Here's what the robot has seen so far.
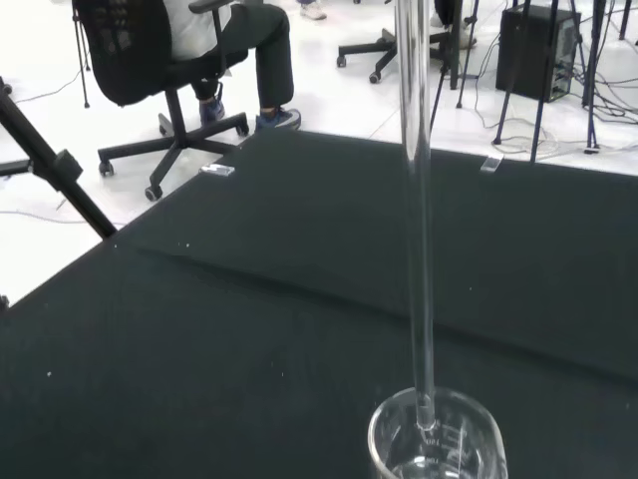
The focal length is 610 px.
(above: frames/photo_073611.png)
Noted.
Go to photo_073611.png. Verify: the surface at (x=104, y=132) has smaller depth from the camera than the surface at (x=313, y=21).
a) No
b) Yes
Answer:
b
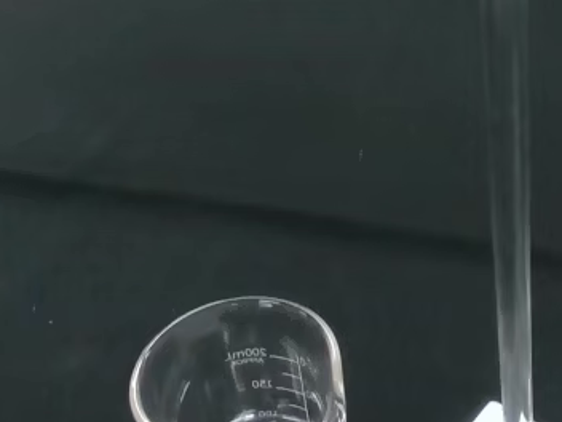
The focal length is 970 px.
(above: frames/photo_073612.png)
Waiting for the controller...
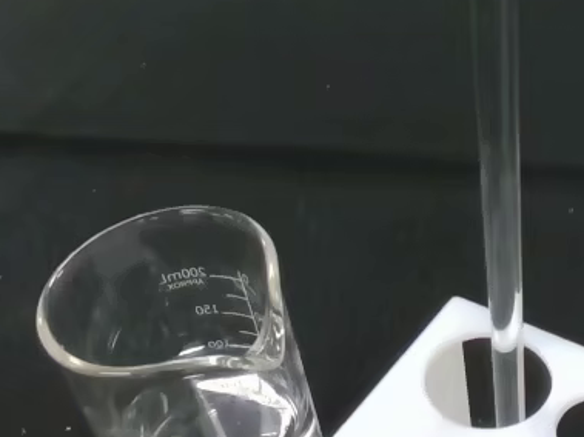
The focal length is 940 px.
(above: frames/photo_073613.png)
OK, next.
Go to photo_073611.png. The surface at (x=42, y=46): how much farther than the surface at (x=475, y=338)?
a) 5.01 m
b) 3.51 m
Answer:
b
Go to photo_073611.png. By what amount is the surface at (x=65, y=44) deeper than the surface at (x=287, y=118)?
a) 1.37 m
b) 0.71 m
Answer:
a
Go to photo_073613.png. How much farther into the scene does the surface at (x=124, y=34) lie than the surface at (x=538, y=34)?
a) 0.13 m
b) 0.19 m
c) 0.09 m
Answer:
c
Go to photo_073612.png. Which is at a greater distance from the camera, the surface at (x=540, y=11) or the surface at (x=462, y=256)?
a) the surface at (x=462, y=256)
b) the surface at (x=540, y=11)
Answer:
b
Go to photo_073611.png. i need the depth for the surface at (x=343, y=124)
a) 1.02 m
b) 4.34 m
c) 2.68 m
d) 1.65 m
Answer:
c
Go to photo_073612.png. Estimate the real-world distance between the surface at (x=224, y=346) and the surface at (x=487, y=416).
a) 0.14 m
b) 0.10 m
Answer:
b
